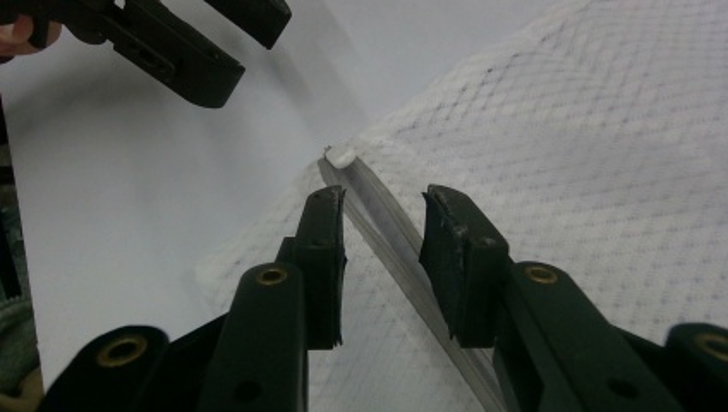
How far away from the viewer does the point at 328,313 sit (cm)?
7.5 centimetres
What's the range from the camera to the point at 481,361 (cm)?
12.8 centimetres
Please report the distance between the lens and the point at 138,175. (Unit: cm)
20.6 centimetres
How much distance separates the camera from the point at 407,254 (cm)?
14.9 centimetres
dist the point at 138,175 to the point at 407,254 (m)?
0.158 metres
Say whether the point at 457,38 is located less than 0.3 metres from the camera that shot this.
yes
